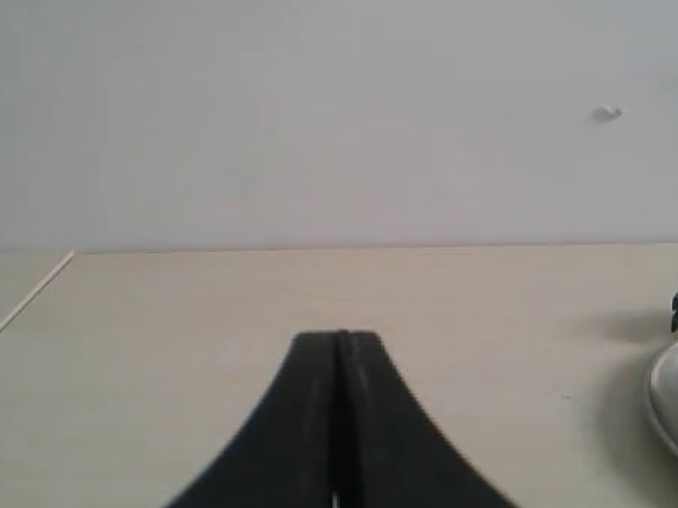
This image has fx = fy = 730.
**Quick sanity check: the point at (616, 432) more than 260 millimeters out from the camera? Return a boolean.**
True

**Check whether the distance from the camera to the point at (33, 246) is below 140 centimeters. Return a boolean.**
True

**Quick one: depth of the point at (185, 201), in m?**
0.668 meters

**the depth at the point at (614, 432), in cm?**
44.6 centimeters

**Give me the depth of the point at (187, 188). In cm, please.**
66.1 centimeters

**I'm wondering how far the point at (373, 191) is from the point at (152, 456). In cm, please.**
30.1 centimeters

